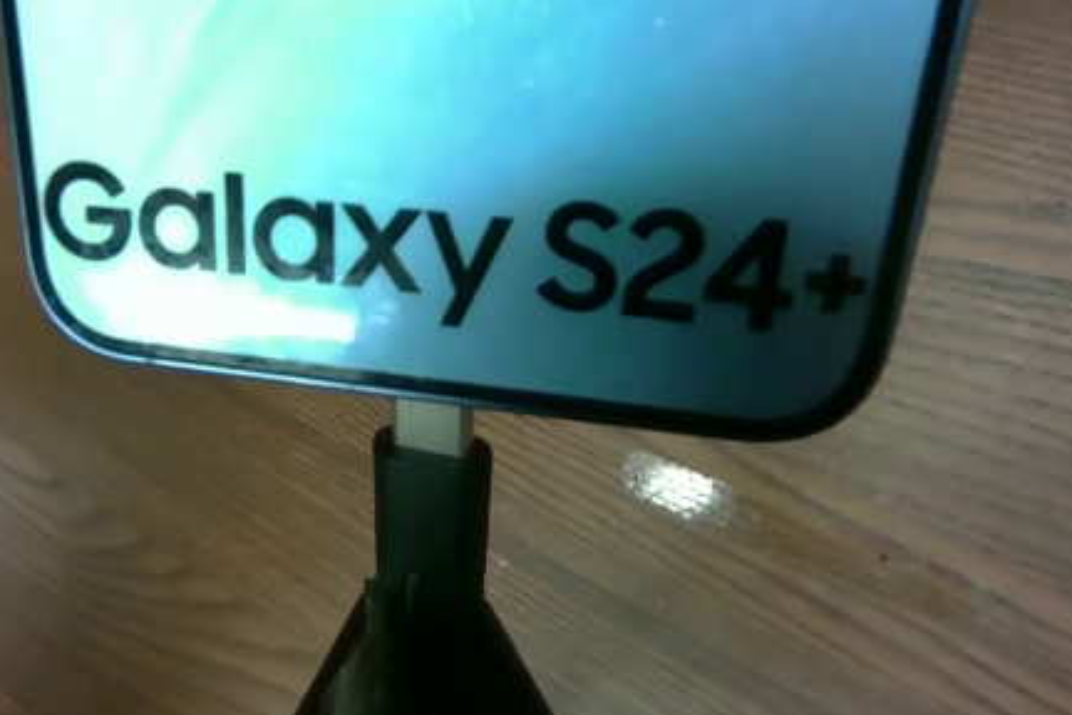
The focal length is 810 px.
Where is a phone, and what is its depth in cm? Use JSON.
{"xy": [480, 150], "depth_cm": 6.2}
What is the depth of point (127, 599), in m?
0.408
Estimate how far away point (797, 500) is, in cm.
29.2
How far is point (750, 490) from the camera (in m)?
0.299
